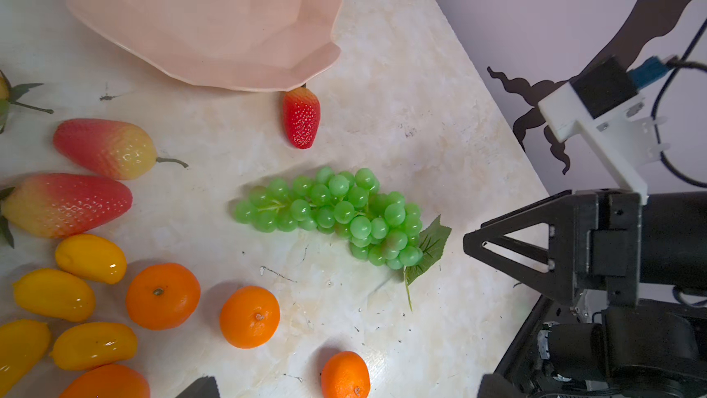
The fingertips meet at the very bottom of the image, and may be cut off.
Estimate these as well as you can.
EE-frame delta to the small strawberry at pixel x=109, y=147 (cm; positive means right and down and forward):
(-15.7, -5.5, 12.9)
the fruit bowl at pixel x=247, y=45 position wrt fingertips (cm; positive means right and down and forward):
(-10.4, -12.7, 29.1)
